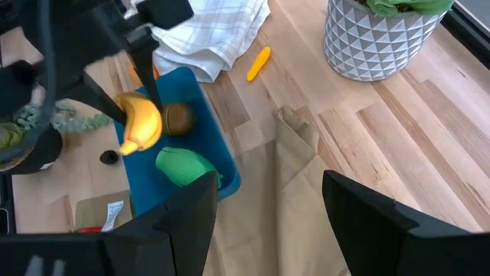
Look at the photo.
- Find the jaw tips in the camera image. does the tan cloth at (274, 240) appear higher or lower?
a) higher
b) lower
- b)
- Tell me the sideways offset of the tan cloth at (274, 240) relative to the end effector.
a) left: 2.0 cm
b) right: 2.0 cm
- b)
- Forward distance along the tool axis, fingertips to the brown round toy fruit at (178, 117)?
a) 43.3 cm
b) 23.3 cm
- b)
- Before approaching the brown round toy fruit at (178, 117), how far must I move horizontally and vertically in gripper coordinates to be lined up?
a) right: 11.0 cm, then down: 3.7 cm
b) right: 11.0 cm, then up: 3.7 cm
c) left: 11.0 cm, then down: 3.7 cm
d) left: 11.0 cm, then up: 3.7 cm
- c)
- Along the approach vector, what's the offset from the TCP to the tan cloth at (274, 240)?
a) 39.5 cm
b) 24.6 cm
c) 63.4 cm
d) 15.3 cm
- d)
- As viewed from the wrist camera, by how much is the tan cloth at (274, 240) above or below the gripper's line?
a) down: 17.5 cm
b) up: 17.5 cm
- a)
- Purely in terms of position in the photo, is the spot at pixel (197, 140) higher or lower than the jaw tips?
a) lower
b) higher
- b)
